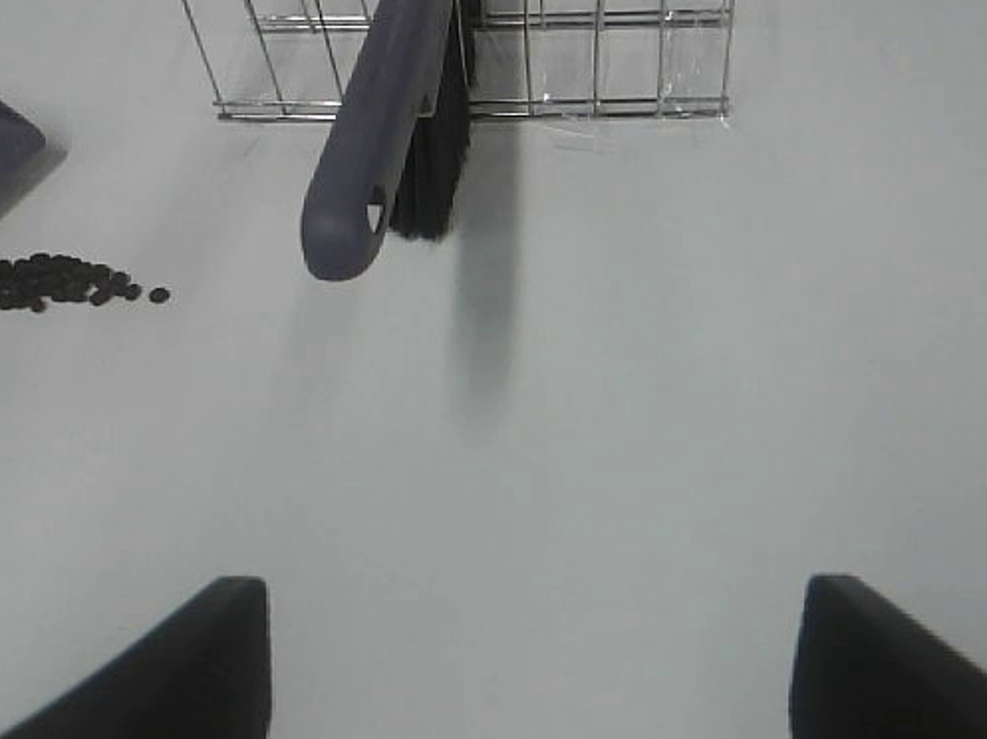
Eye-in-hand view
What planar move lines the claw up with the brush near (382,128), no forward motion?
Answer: 2.0in left, 1.2in up.
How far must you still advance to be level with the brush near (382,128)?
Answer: ~11.5in.
